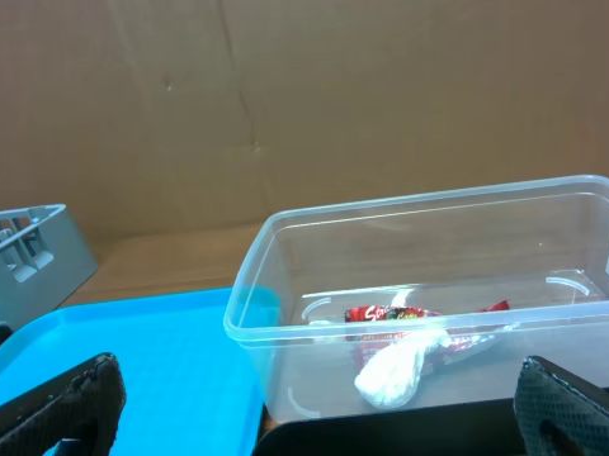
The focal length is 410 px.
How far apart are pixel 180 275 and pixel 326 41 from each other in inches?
14.34

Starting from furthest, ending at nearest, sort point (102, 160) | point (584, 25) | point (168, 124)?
point (102, 160)
point (168, 124)
point (584, 25)

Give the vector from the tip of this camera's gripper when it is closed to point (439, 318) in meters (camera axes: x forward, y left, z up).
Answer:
(0.146, -0.077, -0.019)

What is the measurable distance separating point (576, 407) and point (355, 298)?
36.6cm

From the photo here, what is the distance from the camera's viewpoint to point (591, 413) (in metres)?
0.068

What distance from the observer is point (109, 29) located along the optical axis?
0.559m

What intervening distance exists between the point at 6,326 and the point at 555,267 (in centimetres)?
59.3

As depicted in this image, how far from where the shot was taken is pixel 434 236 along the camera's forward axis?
407 millimetres

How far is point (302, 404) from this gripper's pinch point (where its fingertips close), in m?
0.222

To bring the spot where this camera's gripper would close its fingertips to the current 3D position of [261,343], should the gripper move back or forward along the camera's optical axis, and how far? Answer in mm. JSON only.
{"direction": "forward", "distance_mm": 166}

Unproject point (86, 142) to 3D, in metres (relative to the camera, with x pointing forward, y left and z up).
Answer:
(0.639, 0.334, 0.132)

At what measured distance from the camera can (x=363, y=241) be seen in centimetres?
41.9

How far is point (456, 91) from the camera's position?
54.3 cm

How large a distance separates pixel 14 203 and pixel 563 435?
2.744 feet

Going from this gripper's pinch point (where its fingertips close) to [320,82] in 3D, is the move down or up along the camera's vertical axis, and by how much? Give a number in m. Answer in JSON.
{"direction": "up", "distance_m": 0.232}

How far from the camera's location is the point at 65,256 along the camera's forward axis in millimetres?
562

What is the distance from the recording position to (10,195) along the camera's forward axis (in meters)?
0.703

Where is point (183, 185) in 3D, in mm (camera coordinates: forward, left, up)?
(655, 190, 67)

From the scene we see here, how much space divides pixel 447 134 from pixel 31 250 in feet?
1.858

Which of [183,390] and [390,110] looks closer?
[183,390]

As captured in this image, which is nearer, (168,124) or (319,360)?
(319,360)

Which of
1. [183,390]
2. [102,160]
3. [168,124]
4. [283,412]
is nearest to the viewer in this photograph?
[283,412]

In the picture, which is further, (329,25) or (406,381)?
(329,25)

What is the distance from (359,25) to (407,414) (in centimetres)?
46.2

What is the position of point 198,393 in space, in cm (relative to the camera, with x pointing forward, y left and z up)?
(35.3, 9.0, -14.1)

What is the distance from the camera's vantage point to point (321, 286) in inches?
17.65

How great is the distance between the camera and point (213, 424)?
1.051 feet
